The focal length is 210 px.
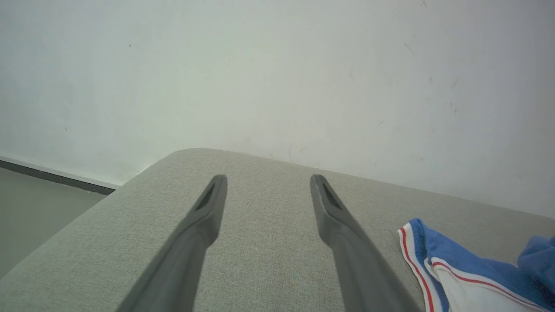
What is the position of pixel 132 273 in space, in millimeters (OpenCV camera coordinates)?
(-153, 114, 219)

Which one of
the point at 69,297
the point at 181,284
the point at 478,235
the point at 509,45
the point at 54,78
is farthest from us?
the point at 54,78

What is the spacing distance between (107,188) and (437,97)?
1.212 metres

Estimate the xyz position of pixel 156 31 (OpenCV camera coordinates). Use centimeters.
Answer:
(-34.0, -37.8, 58.3)

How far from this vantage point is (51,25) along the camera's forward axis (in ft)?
2.009

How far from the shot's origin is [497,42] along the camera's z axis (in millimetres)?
481

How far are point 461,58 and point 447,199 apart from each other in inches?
13.95

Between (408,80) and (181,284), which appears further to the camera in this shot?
(408,80)

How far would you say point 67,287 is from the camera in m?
0.199

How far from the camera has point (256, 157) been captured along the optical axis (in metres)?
0.544

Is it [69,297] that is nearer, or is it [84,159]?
[69,297]

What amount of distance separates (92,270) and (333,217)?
0.901 feet

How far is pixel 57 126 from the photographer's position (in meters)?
0.775

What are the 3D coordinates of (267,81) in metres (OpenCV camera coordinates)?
(-0.028, -0.240, 0.601)

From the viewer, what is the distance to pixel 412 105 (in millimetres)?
572

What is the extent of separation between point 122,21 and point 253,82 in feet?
1.359

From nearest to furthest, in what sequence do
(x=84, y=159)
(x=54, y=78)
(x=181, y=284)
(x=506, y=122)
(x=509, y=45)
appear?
(x=181, y=284) → (x=509, y=45) → (x=506, y=122) → (x=54, y=78) → (x=84, y=159)

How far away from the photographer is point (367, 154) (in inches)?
25.65

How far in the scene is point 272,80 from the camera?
59.8cm

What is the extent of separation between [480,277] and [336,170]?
477 millimetres

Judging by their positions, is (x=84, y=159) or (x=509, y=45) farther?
(x=84, y=159)

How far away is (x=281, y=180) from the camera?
0.429 m

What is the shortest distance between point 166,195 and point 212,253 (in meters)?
0.151
